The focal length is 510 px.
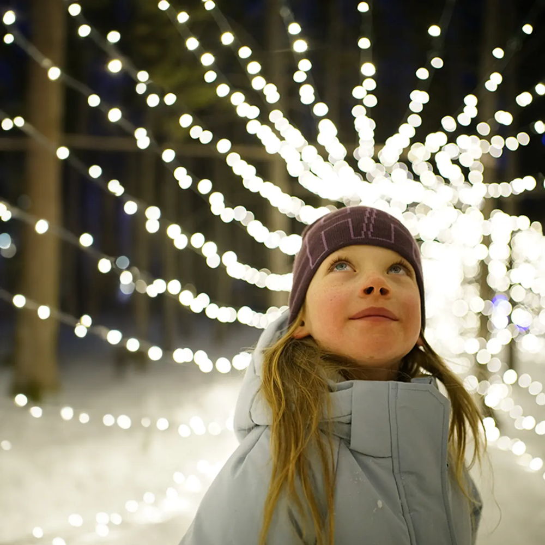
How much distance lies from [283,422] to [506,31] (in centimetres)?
415

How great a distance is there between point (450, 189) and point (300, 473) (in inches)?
114

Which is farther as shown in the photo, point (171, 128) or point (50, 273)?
point (171, 128)

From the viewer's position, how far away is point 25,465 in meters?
3.28

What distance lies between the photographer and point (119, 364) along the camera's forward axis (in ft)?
20.4

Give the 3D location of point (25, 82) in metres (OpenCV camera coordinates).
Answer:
(-2.77, -2.13, 5.77)

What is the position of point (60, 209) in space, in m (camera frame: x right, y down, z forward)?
(-1.97, -0.59, 4.76)

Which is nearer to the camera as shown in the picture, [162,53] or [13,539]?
[13,539]

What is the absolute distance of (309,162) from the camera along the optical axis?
3.34 metres

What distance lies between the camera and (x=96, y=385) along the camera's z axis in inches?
215

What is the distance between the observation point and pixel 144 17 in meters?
5.34

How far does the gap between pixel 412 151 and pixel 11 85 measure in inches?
214

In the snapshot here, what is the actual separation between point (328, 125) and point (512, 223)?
4.89ft

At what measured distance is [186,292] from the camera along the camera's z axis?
2955 mm

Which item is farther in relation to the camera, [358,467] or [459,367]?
[459,367]

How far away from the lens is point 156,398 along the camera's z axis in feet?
16.5

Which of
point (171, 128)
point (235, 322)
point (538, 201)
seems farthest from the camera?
point (235, 322)

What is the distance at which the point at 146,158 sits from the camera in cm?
599

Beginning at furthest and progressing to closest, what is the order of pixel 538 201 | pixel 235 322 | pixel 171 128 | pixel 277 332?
pixel 235 322, pixel 538 201, pixel 171 128, pixel 277 332

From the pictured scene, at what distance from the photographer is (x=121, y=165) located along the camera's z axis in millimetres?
8883

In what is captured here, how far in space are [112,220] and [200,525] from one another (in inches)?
294

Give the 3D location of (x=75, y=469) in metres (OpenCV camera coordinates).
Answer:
(-1.24, 1.24, 3.24)

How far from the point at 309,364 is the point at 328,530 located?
35 centimetres
